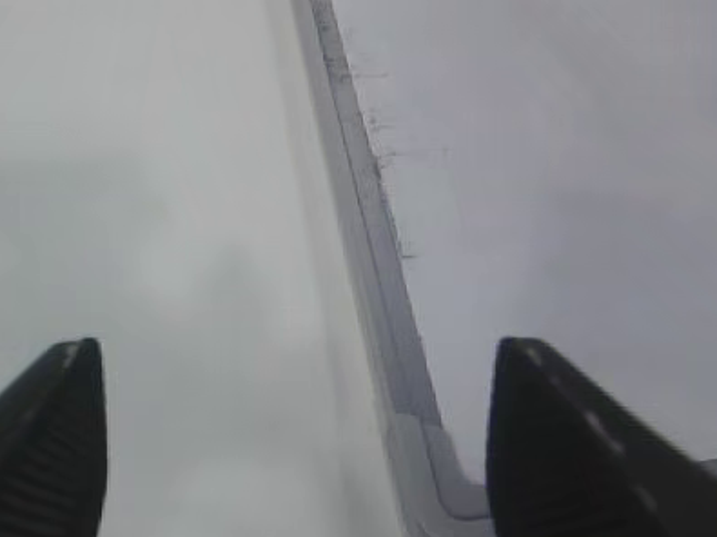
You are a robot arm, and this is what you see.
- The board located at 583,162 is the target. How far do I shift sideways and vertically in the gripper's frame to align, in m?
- 0.128 m right / 0.064 m down
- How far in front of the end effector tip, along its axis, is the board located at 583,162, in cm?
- 26.4 cm
